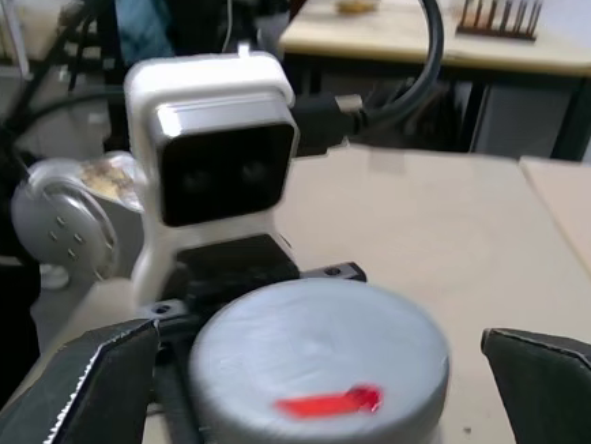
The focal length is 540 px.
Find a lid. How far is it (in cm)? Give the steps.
Position in the image: (320, 369)
Endpoints: (191, 373), (447, 373)
Apparent size = 447 - 191 = 256 px
Physical size: about 4.9 cm
Distance = focal length * physical size / apparent size = 540 * 4.9 / 256 = 10.3 cm
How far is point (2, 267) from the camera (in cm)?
31.3
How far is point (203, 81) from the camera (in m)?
0.147
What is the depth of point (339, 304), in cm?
11.7
